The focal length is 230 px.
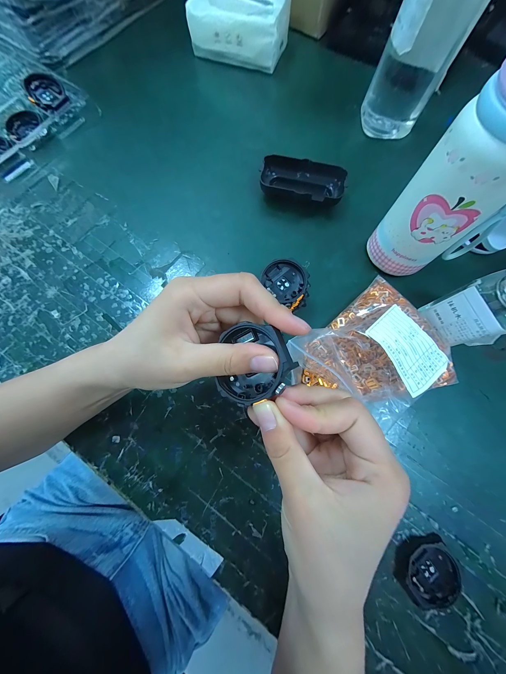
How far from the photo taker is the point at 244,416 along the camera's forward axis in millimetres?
246

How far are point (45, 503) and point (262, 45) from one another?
0.78 meters

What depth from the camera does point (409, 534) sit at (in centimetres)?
22.2

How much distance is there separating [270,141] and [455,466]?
0.47 meters

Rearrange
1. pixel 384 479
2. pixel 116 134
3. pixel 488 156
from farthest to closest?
pixel 116 134
pixel 488 156
pixel 384 479

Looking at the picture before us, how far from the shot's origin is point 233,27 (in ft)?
1.10

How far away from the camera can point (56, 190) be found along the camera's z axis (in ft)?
1.02

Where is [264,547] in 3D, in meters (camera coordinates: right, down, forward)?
(0.011, 0.198, 0.218)

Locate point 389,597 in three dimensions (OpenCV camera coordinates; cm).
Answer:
(12.3, 23.6, 20.9)

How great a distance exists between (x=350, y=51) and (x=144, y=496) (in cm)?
72.0

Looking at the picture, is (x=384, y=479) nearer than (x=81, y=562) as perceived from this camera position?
Yes

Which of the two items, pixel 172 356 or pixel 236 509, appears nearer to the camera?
pixel 172 356

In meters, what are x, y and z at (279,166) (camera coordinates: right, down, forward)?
(0.035, -0.230, 0.305)

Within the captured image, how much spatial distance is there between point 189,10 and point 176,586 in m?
0.86

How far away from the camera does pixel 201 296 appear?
133 mm

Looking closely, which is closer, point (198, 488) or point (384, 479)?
point (384, 479)

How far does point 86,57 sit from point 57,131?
189 millimetres

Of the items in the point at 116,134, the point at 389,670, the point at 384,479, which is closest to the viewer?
the point at 384,479

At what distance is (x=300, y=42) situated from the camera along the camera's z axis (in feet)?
1.31

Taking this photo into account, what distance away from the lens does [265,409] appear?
0.423 feet

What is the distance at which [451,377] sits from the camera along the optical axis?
0.25m

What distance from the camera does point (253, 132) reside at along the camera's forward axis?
341mm

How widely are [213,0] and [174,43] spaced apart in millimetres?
94
